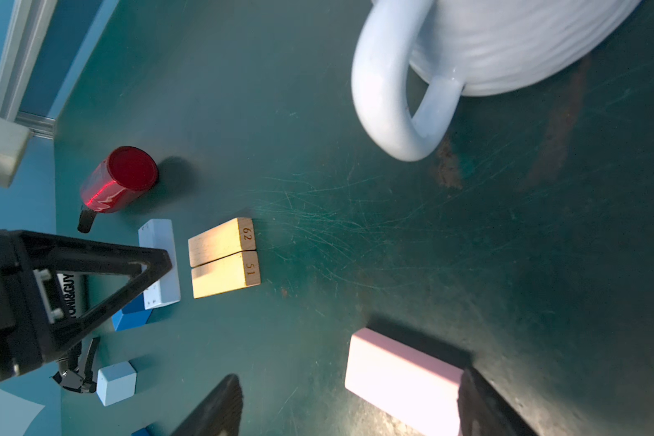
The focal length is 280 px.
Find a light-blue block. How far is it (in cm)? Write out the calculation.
Location: (115, 376)
Edge pixels: (110, 365), (123, 399)
Span in the image = √((123 - 110)² + (399 - 365)²) = 36 px
Physical span ≈ 4.1 cm
Depth = focal length × physical span / span in the image = 280 × 4.1 / 36 = 31.9 cm
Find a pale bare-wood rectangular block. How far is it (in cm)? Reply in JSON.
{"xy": [231, 273], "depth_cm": 21.7}
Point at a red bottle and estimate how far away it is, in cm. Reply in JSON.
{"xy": [123, 176], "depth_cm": 29.4}
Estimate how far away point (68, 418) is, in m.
0.51
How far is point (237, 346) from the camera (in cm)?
23.4
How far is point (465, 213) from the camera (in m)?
0.14
